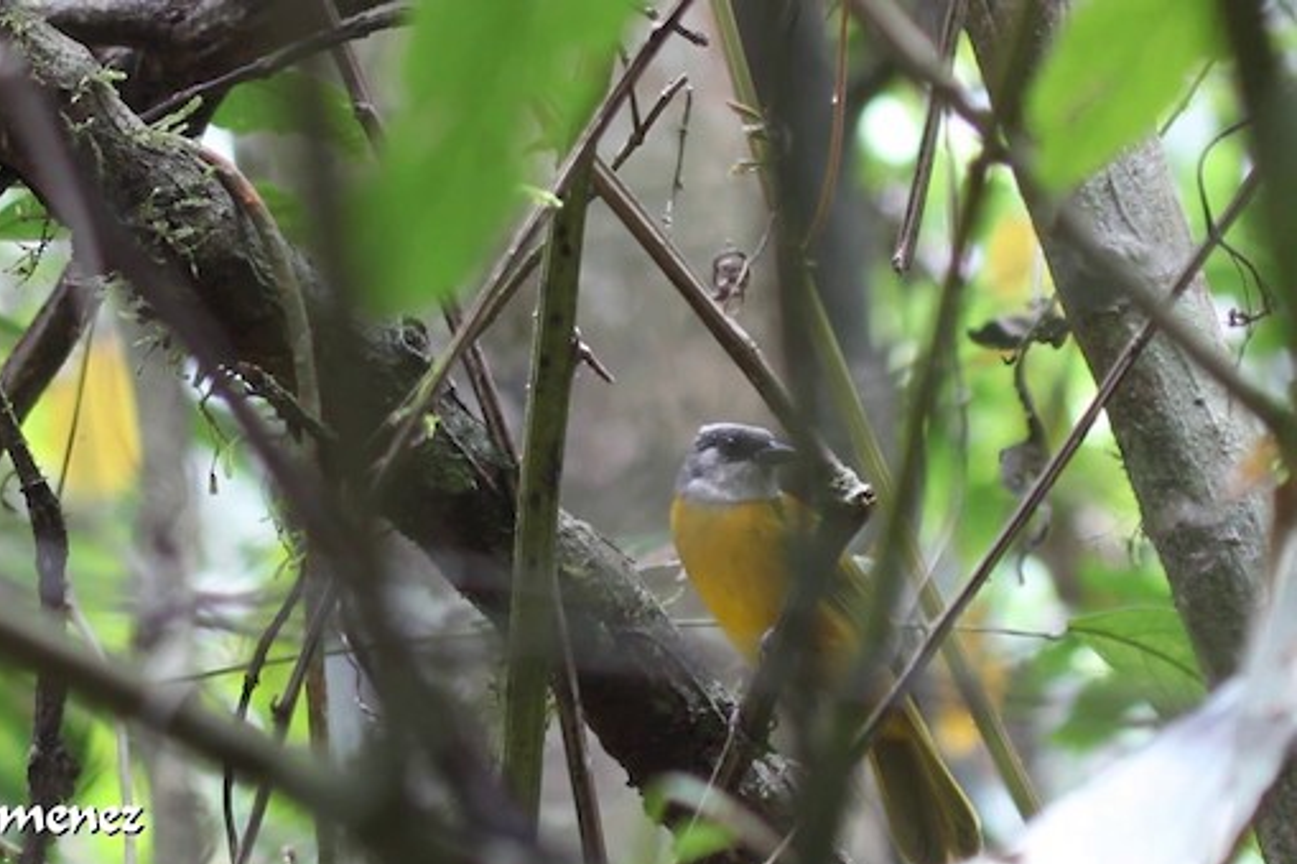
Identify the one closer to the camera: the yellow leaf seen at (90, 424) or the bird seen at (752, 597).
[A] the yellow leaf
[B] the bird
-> [B]
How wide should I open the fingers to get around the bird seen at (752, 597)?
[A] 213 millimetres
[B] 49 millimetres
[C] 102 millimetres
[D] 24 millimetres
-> [B]
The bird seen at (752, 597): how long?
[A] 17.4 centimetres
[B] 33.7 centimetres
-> [A]
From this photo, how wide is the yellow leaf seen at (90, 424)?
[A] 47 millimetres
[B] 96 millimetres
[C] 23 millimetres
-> [A]
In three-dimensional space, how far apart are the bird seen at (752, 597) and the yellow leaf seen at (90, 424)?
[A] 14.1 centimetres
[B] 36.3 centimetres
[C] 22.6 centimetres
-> [B]
